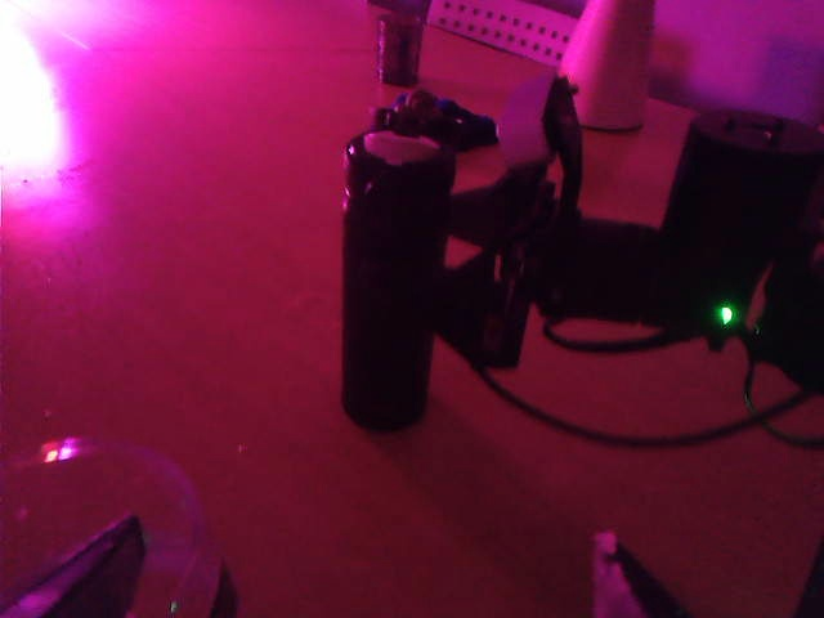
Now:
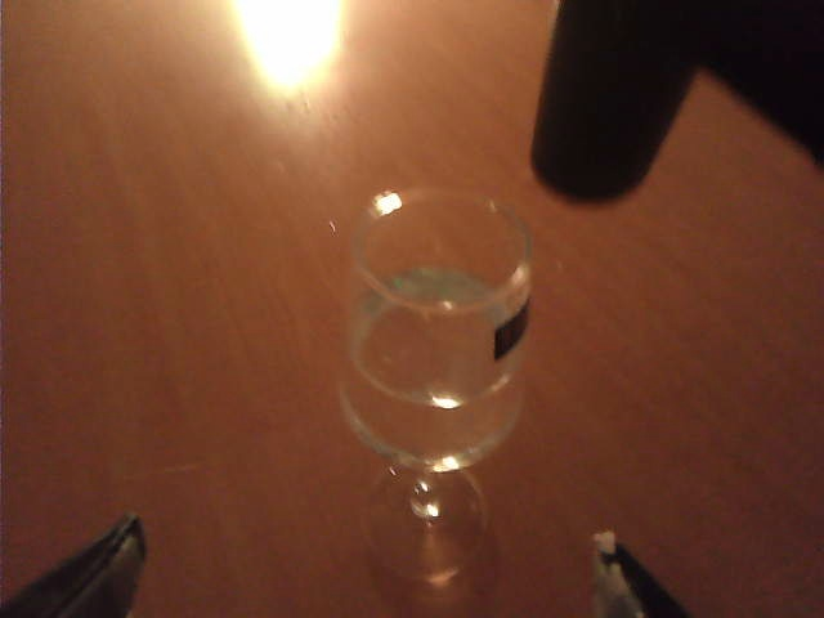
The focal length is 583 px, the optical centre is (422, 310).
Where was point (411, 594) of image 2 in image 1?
out of view
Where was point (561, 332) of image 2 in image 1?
[355, 490]
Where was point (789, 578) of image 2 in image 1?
out of view
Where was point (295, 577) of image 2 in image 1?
out of view
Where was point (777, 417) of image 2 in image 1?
[589, 532]
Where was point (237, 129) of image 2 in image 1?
out of view
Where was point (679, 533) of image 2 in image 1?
out of view
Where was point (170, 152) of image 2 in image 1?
out of view
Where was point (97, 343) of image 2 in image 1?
out of view
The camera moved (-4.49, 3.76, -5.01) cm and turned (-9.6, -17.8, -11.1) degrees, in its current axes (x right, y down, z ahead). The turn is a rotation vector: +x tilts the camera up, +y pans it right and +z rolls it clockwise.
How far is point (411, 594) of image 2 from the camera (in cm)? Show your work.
Same point in image 1: out of view, so can't triangulate
Estimated depth ≈ 32.6 cm
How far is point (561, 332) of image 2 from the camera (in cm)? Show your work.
Same point in image 1: (355, 490)
Lens distortion: small
Corrected for the turn = (355, 490) rotated by (9.6, 17.8, 11.1) degrees = (513, 390)
Parallax in y = 390 - 332 = 58 px
Pixels from centre = 390 - 310 = 80 px
Depth = (focal length × move down - pixels from centre × move ahead) / parallax = (583 × 3.76 - 80 × (-5.01)) / 58 = (2192.08 - (-400.8)) / 58 = 2592.88 / 58 = 44.7 cm
